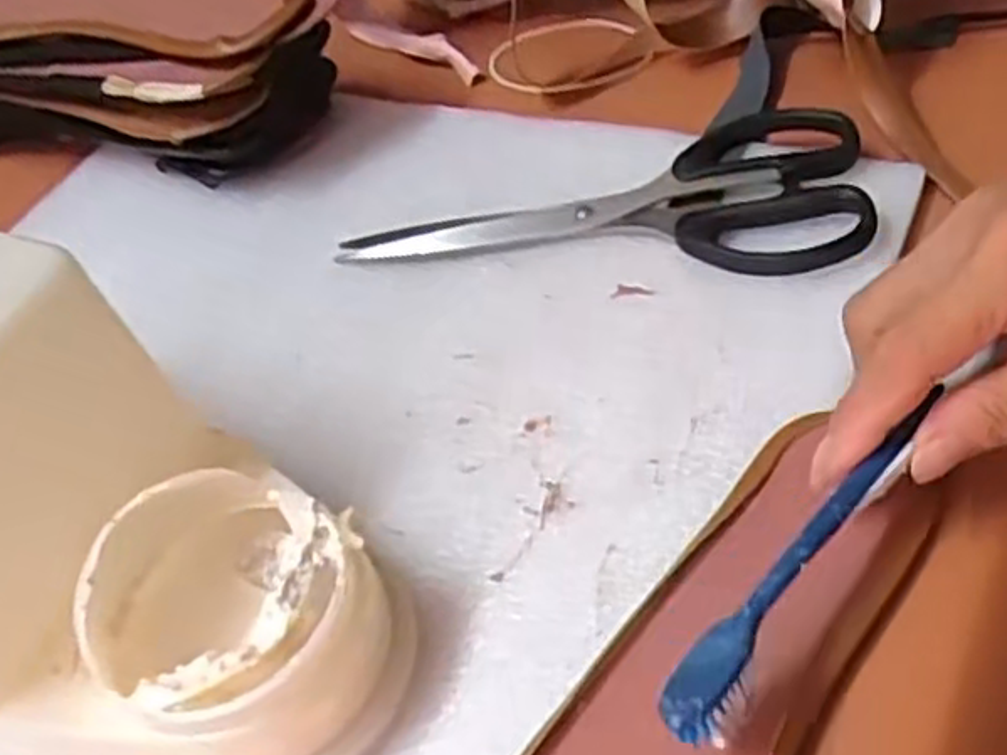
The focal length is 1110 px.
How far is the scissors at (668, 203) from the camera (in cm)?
42.6
